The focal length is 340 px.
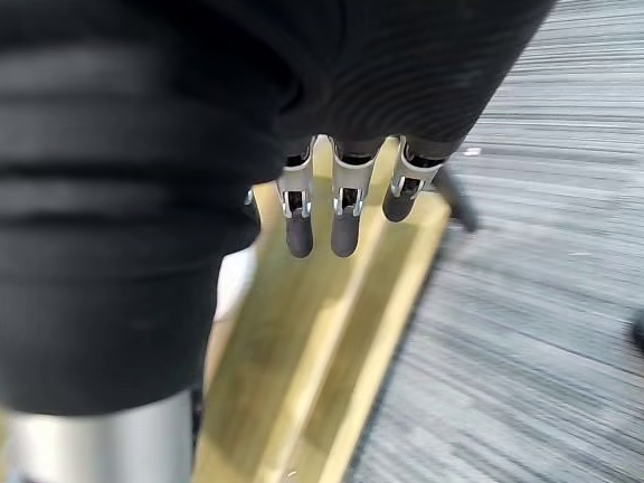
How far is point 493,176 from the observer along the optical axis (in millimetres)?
593

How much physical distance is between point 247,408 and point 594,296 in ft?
1.65

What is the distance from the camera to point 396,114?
2.79 inches

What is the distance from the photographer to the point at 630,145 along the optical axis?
19.13 inches

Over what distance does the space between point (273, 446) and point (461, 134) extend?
43.0 cm

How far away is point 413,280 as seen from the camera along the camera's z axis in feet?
1.77

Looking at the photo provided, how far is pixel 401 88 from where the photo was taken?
0.06 meters

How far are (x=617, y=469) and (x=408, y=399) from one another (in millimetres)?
288

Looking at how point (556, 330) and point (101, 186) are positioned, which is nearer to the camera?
point (101, 186)

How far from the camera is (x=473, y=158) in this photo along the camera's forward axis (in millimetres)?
624

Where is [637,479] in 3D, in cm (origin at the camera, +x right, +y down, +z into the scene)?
(39.7, 29.7, 38.6)

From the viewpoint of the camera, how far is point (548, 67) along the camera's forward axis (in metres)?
0.59

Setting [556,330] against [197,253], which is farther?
[556,330]

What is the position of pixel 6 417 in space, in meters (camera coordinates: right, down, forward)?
(-0.046, 0.025, 0.047)

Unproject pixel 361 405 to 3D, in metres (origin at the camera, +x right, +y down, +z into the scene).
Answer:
(0.064, 0.267, 0.529)

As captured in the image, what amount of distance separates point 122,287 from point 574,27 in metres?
0.79

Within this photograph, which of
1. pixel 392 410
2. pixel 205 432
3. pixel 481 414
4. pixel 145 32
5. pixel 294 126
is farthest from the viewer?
pixel 392 410

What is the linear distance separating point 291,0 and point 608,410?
0.60 m

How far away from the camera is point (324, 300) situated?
40.4 cm

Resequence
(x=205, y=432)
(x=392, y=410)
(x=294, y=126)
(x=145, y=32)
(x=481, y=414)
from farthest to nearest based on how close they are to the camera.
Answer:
1. (x=392, y=410)
2. (x=481, y=414)
3. (x=205, y=432)
4. (x=294, y=126)
5. (x=145, y=32)

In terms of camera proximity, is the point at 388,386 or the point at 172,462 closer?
the point at 172,462

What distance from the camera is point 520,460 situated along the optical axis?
462 millimetres

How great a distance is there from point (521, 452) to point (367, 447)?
25.6cm
